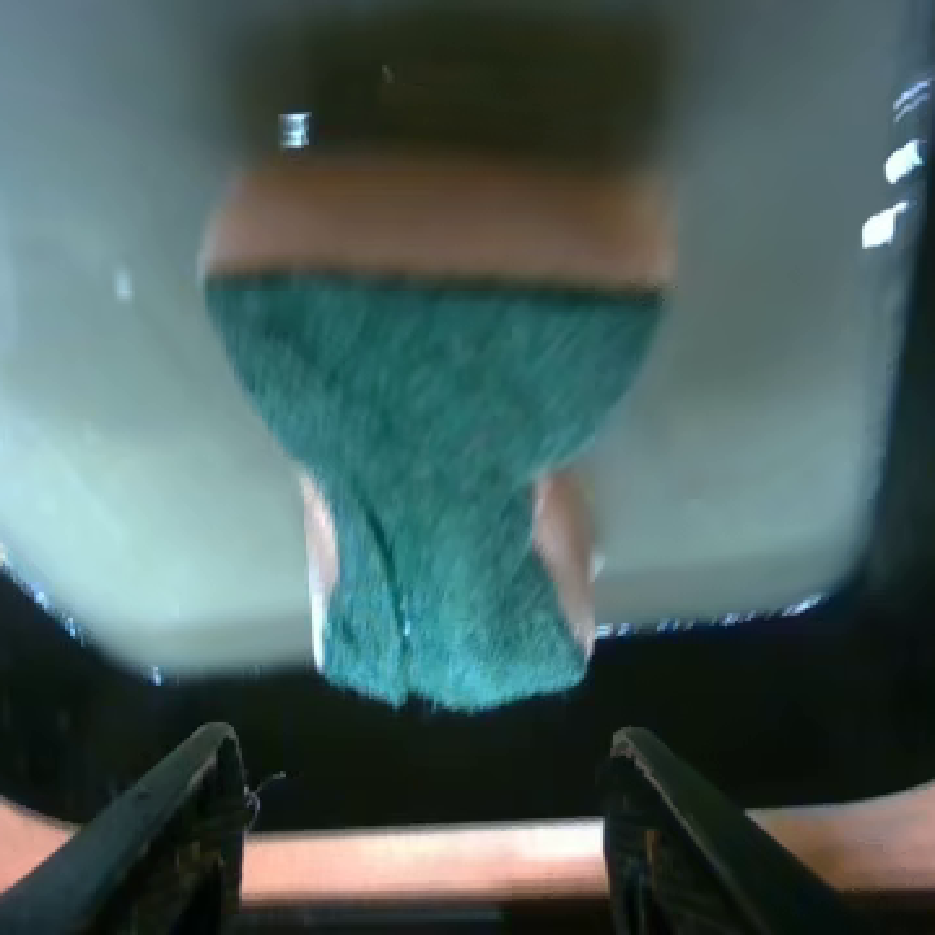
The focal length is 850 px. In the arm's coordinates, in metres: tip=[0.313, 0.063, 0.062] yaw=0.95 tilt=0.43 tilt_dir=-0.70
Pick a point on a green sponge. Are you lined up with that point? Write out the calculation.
Green sponge: at (437, 390)
Going straight down, the gripper lands at: (430, 533)
Gap right in the image ≈ 0.000 m
Gap up in the image ≈ 0.027 m
Image right, in the arm's axes = (cos(yaw), sin(yaw)) = (cos(0.95), sin(0.95)) = (0.582, 0.813)
Image up, in the arm's axes = (-sin(yaw), cos(yaw)) = (-0.813, 0.582)
Move = gap right × image right + gap up × image up = 0.000 × (0.582, 0.813) + 0.027 × (-0.813, 0.582) = (-0.022, 0.016) m
New position = tip + move = (0.313, 0.063) + (-0.022, 0.016) = (0.291, 0.079) m
Distance to move = √((-0.022)² + 0.016²) = 0.027 m
Lined up (within 0.02 m)? 0.027 ≥ 0.02, so no
